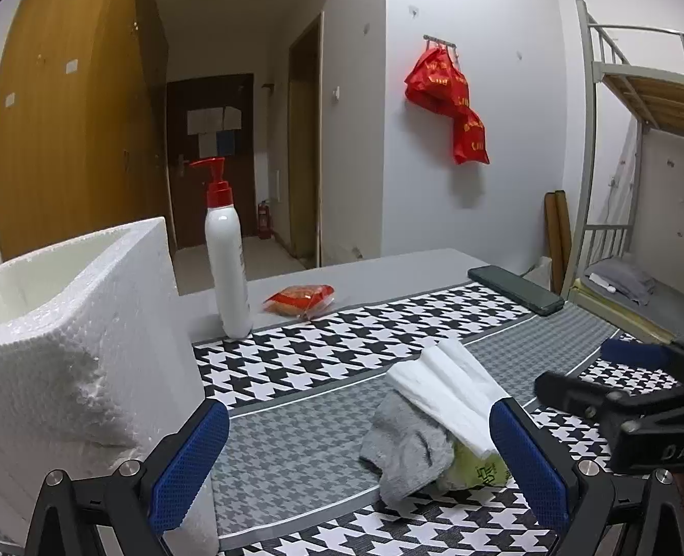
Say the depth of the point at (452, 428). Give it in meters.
0.159
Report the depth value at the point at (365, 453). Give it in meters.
0.199
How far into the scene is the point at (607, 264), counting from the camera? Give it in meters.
1.203
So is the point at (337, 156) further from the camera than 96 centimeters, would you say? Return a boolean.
True
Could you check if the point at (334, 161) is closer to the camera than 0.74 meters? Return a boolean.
False
